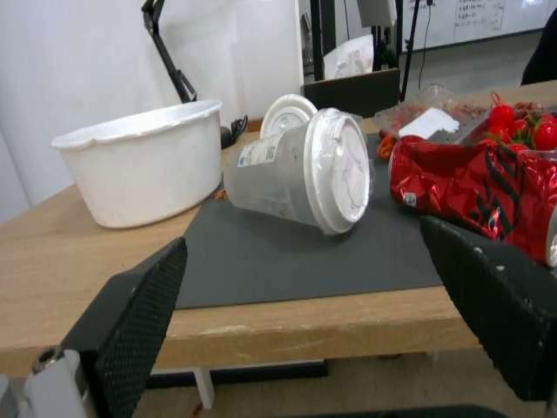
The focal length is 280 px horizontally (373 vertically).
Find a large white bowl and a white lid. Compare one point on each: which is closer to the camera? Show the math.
Large white bowl: at (141, 167), depth ≈ 32.2 cm
White lid: at (290, 111), depth ≈ 36.2 cm
Depths: 32.2 < 36.2
Closer: large white bowl
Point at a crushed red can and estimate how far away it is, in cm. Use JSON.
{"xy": [496, 189], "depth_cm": 20.4}
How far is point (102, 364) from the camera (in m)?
0.07
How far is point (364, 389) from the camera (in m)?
1.02
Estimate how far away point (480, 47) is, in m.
2.43
